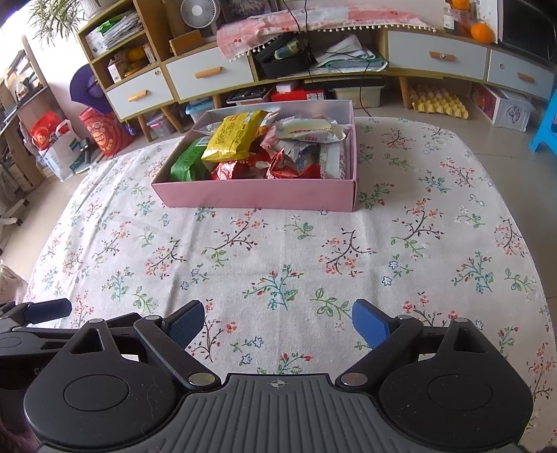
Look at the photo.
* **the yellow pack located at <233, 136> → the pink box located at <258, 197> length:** 0.077 m
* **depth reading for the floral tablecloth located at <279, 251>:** 0.265 m
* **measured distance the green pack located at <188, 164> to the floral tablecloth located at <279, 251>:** 0.167 m
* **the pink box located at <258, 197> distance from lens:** 0.289 m
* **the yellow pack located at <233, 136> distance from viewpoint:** 0.279 m
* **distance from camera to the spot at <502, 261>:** 0.196 m
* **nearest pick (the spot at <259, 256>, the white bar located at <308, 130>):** The spot at <259, 256>
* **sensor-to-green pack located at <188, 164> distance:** 0.312 m
